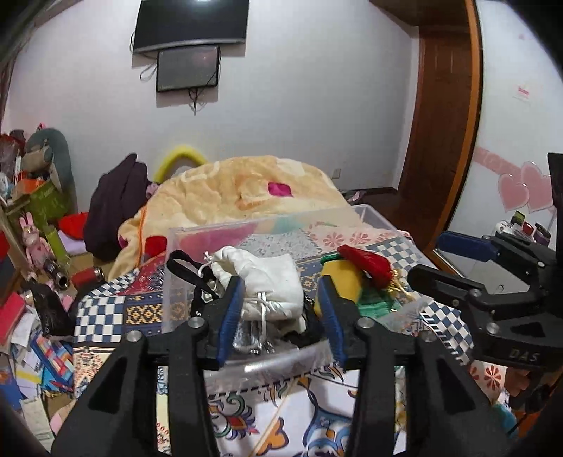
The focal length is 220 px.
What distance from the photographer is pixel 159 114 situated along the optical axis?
3.618ft

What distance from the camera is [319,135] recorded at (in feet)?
5.281

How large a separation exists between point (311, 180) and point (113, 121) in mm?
1341

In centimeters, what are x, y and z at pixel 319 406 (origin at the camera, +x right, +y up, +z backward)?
(3.3, -15.8, -14.0)

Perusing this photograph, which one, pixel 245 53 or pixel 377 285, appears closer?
pixel 377 285

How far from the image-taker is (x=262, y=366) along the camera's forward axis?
111 millimetres

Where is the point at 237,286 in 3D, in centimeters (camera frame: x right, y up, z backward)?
(-2.3, -3.1, -10.7)

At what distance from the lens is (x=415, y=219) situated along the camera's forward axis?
1.871 metres

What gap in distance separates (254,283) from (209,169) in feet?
2.257

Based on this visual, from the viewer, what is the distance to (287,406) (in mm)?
140

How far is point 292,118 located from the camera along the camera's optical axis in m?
1.459

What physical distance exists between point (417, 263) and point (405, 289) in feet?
0.133

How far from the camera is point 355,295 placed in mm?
184

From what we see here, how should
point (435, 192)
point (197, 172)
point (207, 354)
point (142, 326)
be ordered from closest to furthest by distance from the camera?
point (207, 354)
point (142, 326)
point (197, 172)
point (435, 192)

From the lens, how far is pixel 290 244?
27.3 cm

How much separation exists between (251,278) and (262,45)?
61.81 inches

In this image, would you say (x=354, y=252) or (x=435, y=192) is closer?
(x=354, y=252)

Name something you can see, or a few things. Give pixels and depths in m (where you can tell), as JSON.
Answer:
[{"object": "peach blanket", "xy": [246, 190], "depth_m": 0.709}, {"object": "clear plastic bin", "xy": [183, 252]}, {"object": "wooden door", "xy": [443, 116], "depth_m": 1.383}, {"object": "white drawstring pouch", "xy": [271, 284], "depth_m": 0.148}, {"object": "red pouch", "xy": [369, 264], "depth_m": 0.186}]
